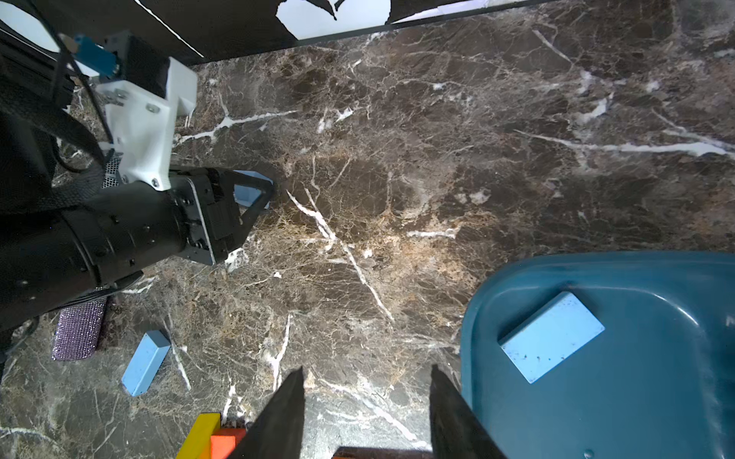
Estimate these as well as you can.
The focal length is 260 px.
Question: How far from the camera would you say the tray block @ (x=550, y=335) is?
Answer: approx. 7.0 in

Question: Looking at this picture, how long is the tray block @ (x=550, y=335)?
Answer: approx. 2.4 in

